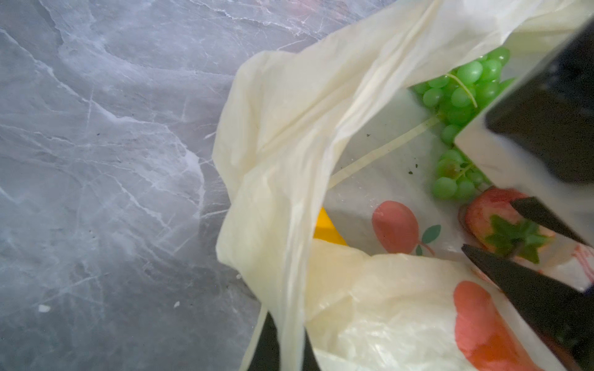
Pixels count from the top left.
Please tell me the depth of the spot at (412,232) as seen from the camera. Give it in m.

0.178 m

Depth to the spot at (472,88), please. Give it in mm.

193 mm

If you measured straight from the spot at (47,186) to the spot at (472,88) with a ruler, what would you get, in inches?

13.7 in

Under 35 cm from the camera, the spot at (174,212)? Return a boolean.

True

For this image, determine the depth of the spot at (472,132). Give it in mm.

73 mm

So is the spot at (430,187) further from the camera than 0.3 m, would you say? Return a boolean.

False

